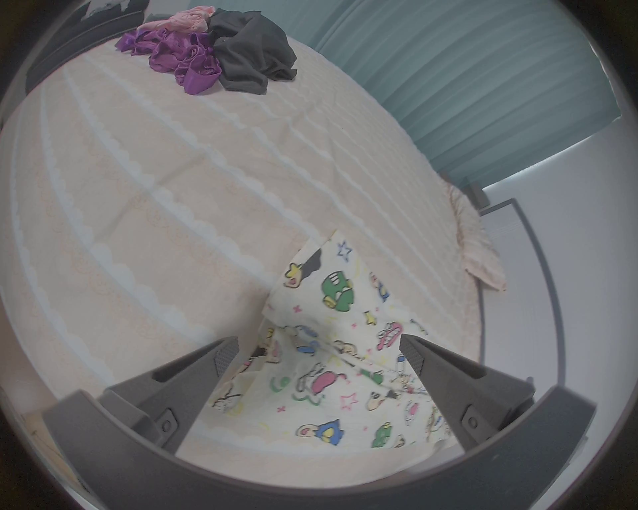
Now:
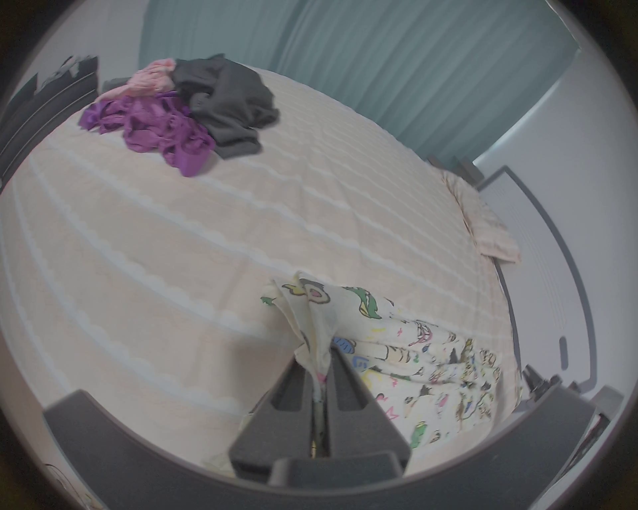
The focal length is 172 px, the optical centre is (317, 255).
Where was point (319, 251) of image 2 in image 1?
[281, 176]
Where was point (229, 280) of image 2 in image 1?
[182, 168]
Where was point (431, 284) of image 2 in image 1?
[401, 263]
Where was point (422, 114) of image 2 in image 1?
[444, 126]
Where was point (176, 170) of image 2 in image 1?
[182, 87]
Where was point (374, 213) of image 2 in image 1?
[358, 175]
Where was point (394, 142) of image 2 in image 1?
[408, 142]
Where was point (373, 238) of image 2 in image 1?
[347, 192]
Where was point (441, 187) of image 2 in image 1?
[442, 197]
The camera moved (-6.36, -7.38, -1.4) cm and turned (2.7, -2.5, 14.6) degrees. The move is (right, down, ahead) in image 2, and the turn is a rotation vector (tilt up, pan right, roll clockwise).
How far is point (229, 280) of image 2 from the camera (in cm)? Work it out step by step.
In image 1: (182, 168)
Lens distortion: too large to triangulate
Depth by eye ≈ 16.5 cm
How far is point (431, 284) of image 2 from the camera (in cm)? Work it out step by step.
In image 1: (401, 263)
Lens distortion: too large to triangulate
Depth by eye ≈ 31.8 cm
